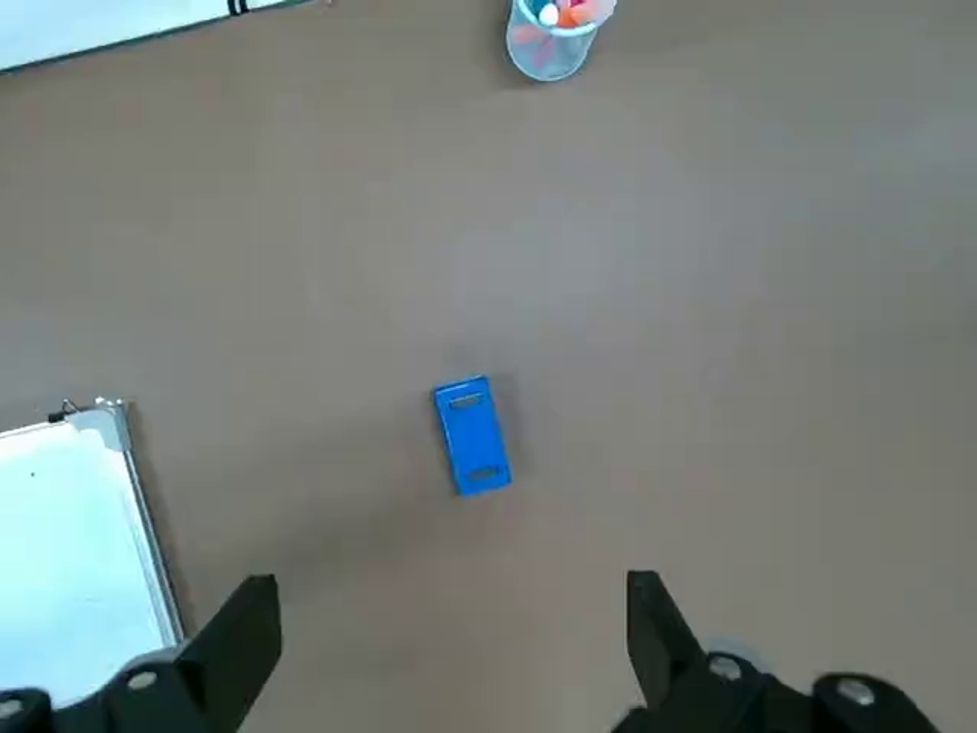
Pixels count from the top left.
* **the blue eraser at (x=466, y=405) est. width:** 5.2 centimeters
